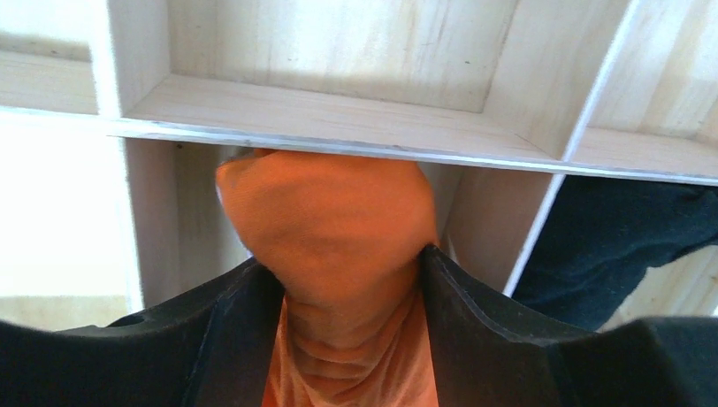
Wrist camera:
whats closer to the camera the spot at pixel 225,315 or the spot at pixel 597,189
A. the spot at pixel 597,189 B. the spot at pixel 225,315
B
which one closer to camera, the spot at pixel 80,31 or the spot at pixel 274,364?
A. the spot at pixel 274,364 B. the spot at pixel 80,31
B
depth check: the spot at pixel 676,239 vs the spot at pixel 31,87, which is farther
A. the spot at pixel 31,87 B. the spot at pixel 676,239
B
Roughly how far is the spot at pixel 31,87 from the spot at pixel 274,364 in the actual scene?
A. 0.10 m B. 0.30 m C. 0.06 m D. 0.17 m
A
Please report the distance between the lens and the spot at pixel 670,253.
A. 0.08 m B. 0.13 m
B
